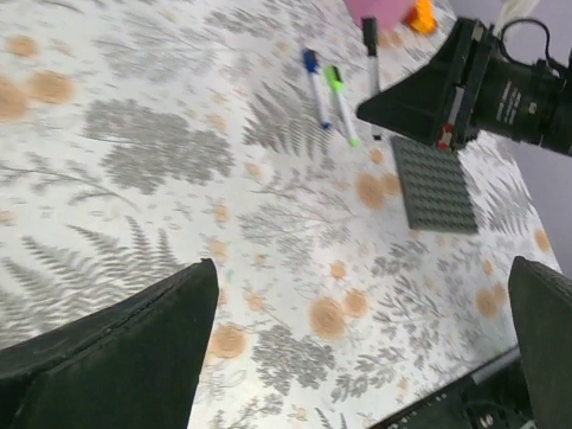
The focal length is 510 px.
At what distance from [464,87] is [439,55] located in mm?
35

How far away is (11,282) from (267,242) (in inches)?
8.05

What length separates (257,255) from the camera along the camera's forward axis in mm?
484

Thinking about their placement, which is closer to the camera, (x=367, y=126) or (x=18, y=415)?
(x=18, y=415)

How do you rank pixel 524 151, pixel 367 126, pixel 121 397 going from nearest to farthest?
pixel 121 397
pixel 367 126
pixel 524 151

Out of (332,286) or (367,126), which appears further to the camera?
(367,126)

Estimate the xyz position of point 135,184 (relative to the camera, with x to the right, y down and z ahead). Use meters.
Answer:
(-0.122, -0.025, 0.447)

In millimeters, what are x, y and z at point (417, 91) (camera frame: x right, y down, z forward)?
(106, -99, 398)

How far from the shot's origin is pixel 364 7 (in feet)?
2.25

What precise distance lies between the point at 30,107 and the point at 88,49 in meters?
0.08

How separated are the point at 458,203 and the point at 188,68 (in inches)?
15.18

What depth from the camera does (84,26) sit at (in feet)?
1.56

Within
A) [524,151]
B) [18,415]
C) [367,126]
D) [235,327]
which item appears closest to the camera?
[18,415]

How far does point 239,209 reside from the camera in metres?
0.49

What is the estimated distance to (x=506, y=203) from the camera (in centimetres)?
75.0

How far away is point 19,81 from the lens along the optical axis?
43.0 cm

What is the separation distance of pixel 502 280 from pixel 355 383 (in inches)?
12.06

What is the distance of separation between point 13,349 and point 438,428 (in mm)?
507

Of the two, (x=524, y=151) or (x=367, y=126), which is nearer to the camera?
(x=367, y=126)

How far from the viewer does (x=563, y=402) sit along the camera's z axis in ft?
0.33

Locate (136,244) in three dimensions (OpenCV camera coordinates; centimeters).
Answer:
(-11.5, 2.4, 42.9)

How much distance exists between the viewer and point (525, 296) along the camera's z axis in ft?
0.41

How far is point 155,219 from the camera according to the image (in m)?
0.44
